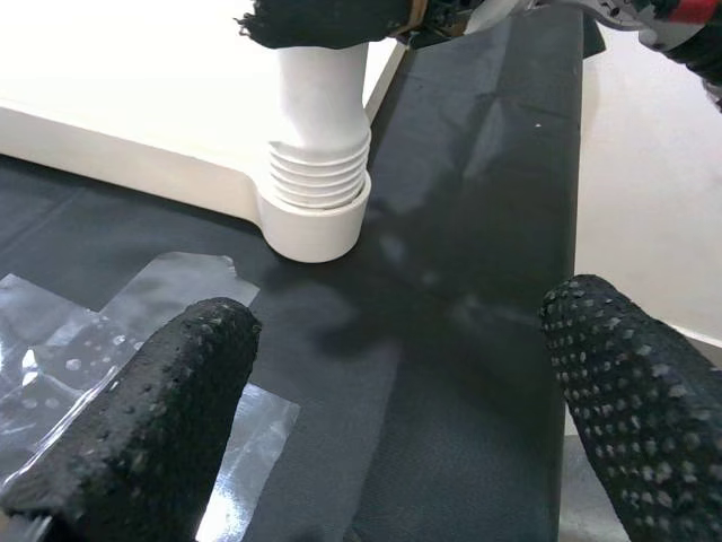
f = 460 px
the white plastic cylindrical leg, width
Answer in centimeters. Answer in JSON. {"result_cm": 4.3}
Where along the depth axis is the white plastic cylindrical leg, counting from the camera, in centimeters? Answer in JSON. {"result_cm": 20.0}
